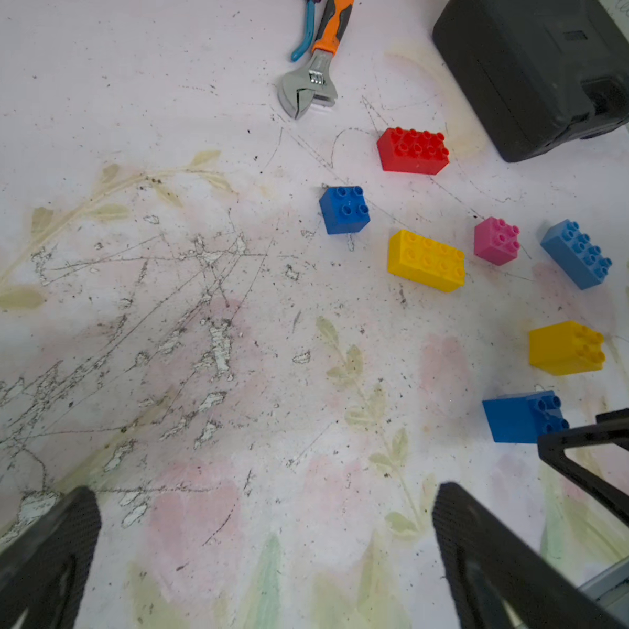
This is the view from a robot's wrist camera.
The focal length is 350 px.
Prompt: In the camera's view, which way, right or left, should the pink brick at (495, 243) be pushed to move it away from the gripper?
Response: right

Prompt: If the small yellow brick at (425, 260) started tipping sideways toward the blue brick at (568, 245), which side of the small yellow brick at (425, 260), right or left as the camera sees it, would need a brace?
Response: right

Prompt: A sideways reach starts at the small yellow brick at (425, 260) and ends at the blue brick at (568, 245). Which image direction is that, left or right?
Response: right

